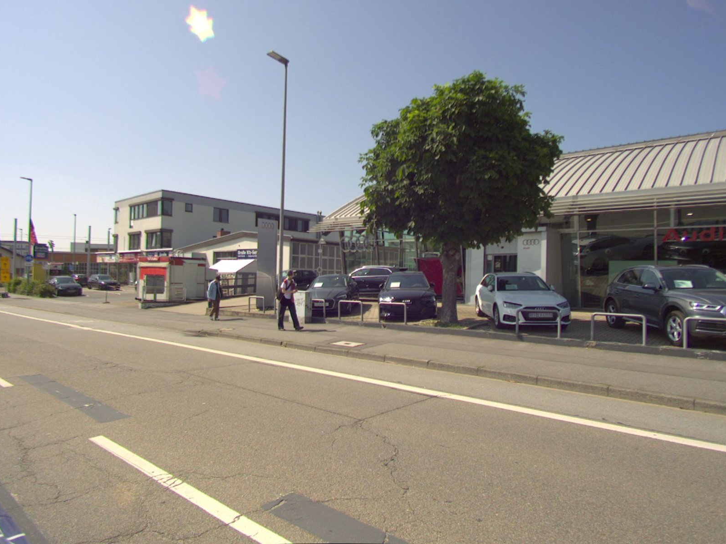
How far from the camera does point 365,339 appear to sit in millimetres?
11214

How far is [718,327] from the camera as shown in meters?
8.93

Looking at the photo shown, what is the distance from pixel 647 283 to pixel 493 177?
4.23 meters

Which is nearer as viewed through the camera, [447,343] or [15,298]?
[447,343]

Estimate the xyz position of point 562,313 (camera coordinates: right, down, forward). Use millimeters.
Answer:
(4868, 976, 11383)

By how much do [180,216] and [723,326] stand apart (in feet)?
168

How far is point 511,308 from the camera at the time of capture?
38.3ft

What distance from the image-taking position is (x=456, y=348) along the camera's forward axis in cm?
996

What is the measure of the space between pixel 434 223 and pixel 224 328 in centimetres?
728

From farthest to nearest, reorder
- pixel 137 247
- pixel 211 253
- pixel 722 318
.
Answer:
pixel 137 247 > pixel 211 253 > pixel 722 318

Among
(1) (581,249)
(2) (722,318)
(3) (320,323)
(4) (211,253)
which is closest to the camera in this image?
(2) (722,318)

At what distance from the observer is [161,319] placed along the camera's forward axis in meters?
18.0

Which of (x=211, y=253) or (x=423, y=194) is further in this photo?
(x=211, y=253)

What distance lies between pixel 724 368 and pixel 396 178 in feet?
26.6

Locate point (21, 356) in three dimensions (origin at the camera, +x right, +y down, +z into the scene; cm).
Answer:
(-653, 157, 832)

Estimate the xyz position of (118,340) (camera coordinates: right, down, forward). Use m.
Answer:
(-6.03, 1.65, 10.86)

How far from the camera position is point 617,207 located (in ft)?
51.6

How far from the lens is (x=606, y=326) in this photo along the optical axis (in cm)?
1232

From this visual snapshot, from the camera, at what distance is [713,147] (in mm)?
18124

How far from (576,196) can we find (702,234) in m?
4.20

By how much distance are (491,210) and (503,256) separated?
10.3 m

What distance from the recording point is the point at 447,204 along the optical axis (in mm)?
11929

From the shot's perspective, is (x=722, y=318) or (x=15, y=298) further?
(x=15, y=298)
